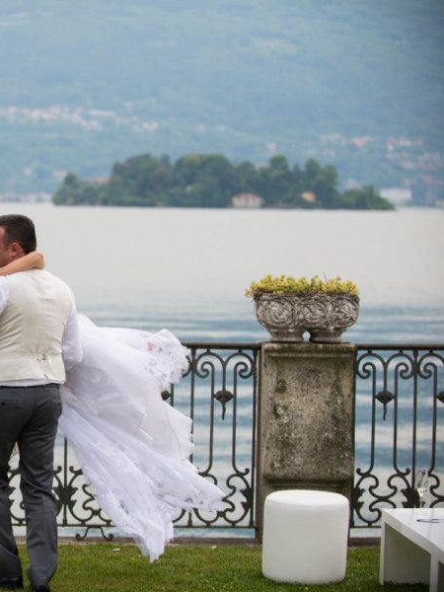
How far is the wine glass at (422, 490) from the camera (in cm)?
1255.6
